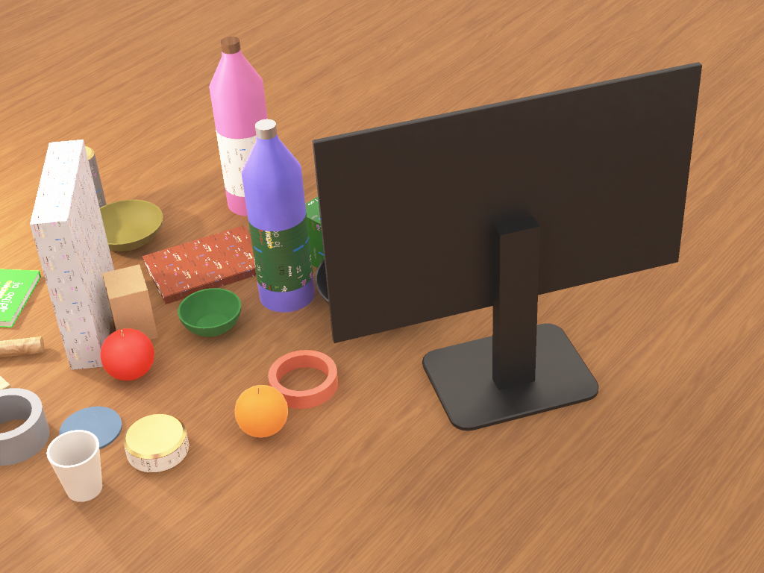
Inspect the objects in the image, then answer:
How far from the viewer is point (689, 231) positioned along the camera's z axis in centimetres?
202.3

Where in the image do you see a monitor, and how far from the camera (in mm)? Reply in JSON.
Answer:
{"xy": [505, 227], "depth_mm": 1582}

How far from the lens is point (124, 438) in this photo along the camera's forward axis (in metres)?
1.666

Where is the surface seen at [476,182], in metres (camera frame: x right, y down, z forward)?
(0.118, -0.130, 1.541)

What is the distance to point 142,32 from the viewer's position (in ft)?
8.866

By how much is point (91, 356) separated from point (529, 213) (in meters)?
0.688

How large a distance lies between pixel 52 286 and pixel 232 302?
0.288 m

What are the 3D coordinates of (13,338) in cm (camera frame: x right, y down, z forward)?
(-56.8, 8.0, 189.8)

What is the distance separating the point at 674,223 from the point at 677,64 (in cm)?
88.2

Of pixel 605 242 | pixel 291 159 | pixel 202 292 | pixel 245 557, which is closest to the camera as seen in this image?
pixel 245 557

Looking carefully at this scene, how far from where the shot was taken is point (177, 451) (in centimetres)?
165.3

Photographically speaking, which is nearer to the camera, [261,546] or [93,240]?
[261,546]

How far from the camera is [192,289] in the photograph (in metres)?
1.951

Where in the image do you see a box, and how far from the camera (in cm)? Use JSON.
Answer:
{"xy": [130, 301], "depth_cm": 182.3}

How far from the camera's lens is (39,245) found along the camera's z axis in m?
1.690

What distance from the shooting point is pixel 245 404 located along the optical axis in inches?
65.57

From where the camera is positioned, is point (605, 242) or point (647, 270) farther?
point (647, 270)

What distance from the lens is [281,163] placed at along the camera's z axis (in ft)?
5.803

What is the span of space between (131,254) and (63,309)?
0.307 m
